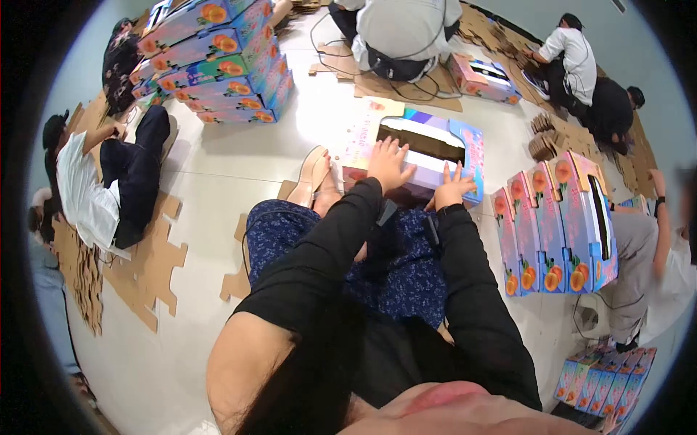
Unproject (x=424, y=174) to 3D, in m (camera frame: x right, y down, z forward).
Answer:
(0.153, -0.106, 0.562)

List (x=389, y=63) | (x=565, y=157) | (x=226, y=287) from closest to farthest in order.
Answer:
1. (x=565, y=157)
2. (x=226, y=287)
3. (x=389, y=63)

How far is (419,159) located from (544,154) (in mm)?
753

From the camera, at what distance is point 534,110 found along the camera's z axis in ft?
3.144

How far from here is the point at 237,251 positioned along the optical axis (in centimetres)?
63.5

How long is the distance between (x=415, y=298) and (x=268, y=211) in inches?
15.88

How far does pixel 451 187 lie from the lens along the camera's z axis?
0.470 metres

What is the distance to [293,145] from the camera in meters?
0.783

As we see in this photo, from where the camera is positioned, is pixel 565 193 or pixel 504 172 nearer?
pixel 565 193

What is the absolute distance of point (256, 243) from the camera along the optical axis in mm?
487

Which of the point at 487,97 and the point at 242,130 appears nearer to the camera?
the point at 242,130

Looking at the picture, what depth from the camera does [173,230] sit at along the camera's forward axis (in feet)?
2.015

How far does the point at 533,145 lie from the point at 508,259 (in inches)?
24.00

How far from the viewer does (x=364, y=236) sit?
1.343 feet

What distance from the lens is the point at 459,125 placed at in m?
0.600

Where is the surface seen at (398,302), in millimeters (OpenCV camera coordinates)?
(74, 202, 481)

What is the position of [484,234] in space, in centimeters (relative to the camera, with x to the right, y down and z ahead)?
(44.7, 7.3, 75.6)

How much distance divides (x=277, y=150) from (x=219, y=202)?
28.5 centimetres

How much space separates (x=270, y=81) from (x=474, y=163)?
2.417 ft

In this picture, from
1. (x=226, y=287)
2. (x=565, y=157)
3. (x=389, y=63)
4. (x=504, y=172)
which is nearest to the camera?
(x=565, y=157)

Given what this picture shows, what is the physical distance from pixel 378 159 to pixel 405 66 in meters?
0.504

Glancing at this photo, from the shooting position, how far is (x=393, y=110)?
582 millimetres

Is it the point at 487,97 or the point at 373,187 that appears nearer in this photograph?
the point at 373,187
